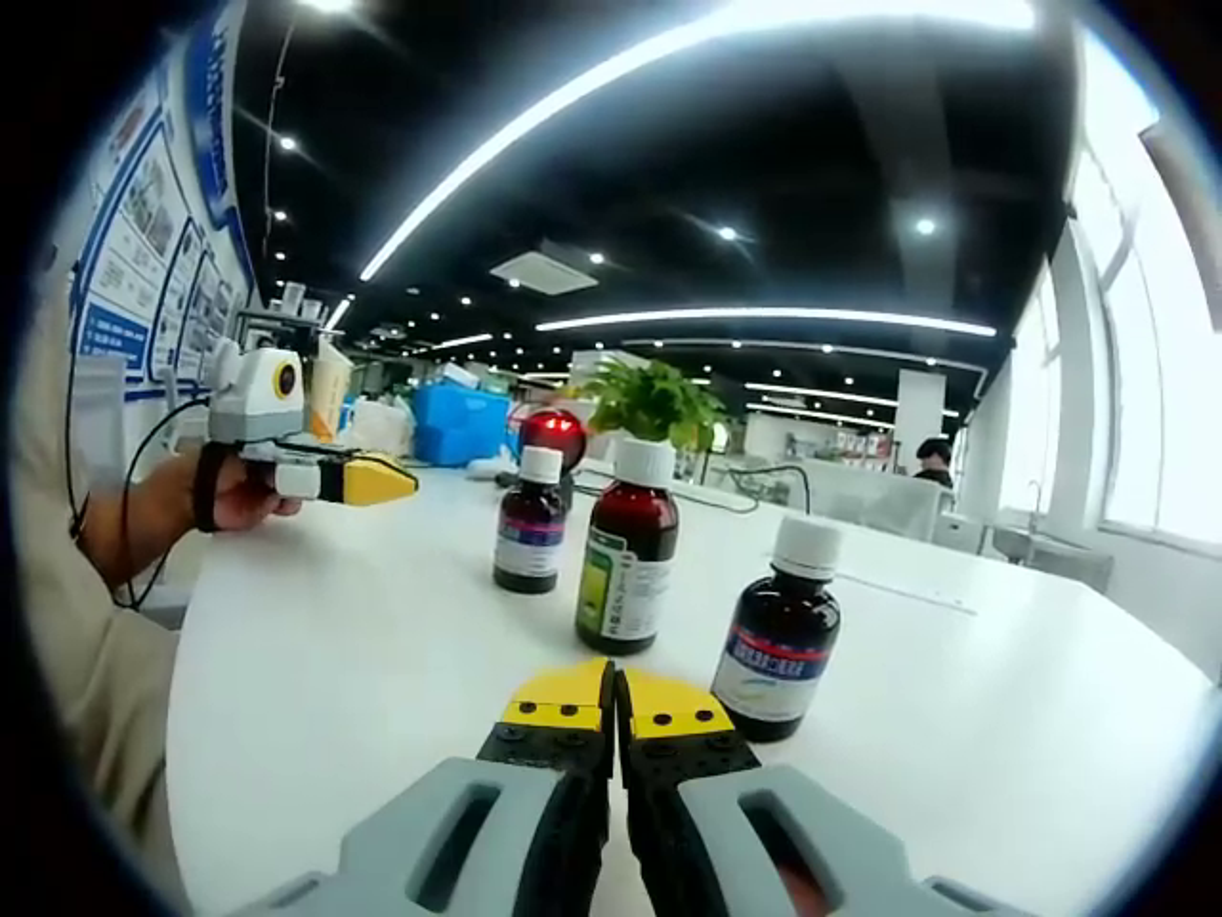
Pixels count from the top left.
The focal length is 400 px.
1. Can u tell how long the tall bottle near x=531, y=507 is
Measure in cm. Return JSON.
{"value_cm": 10.0}
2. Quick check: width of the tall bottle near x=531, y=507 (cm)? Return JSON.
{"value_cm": 4.3}
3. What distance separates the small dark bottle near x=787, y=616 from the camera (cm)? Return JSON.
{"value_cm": 14.2}
